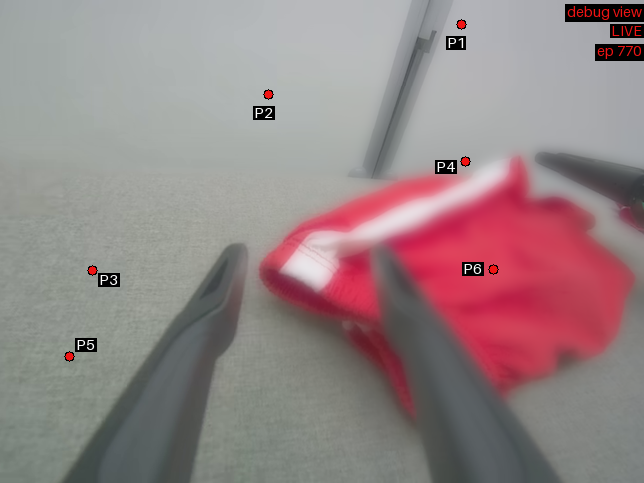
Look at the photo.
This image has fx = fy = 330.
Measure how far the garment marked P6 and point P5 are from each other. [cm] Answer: 22.9
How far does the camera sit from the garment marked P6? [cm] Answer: 19.8
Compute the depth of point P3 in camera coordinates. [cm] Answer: 19.0
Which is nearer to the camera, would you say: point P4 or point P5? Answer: point P5
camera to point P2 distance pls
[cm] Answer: 55.1
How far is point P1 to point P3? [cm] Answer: 62.7
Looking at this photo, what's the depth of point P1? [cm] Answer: 52.8
